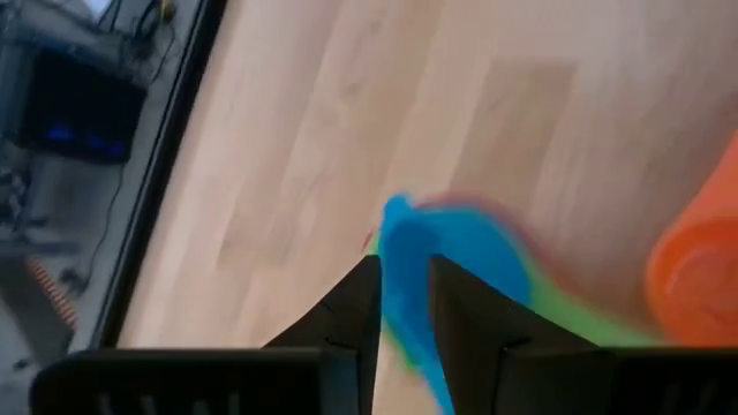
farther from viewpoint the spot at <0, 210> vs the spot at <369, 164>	spot at <0, 210>
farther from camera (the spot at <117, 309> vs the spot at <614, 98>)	spot at <117, 309>
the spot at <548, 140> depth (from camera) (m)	0.205
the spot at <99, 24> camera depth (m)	2.197
